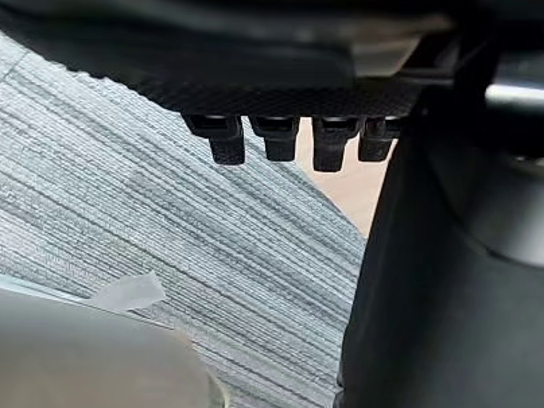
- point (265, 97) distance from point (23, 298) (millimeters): 109
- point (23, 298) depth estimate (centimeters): 13.5
